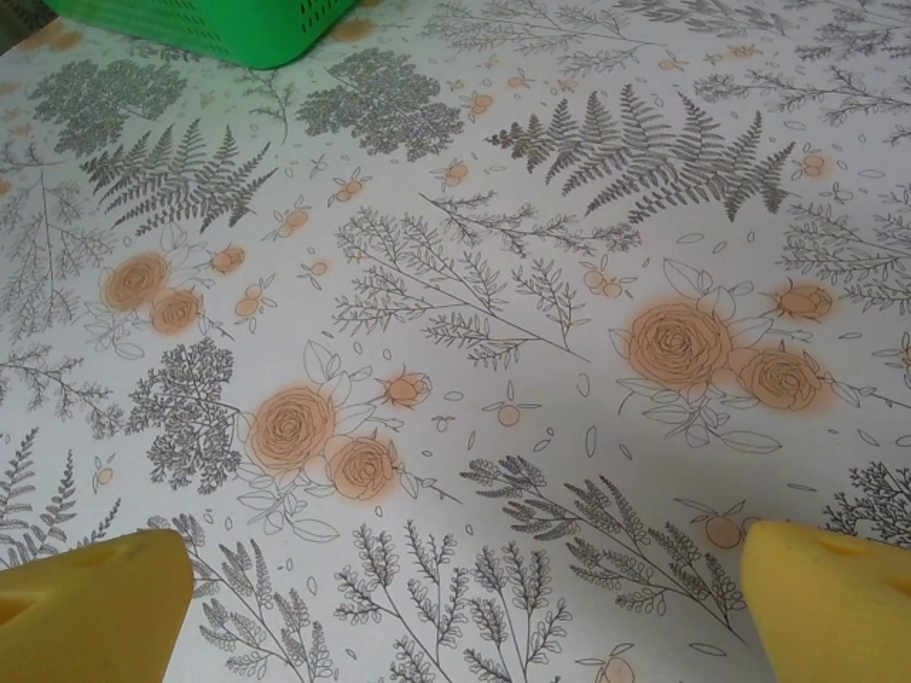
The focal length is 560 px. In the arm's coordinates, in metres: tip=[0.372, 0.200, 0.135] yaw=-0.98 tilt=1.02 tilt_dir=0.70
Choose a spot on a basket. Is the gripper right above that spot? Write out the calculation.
Basket: at (261, 34)
Where the gripper would land: (525, 624)
Offset right in the image ≈ -0.144 m
Offset up in the image ≈ 0.352 m
Image right, in the arm's axes = (cos(yaw), sin(yaw)) = (cos(-0.98), sin(-0.98)) = (0.557, -0.830)
Image up, in the arm's axes = (-sin(yaw), cos(yaw)) = (0.830, 0.557)
Move = offset right * image right + offset up * image up = -0.144 * (0.557, -0.830) + 0.352 * (0.830, 0.557) = (0.212, 0.316) m
New position = tip + move = (0.372, 0.200) + (0.212, 0.316) = (0.584, 0.516) m
Length of the move = sqrt(0.212^2 + 0.316^2) = 0.381 m
Lined up (within 0.02 m)? 0.381 >= 0.02, so no
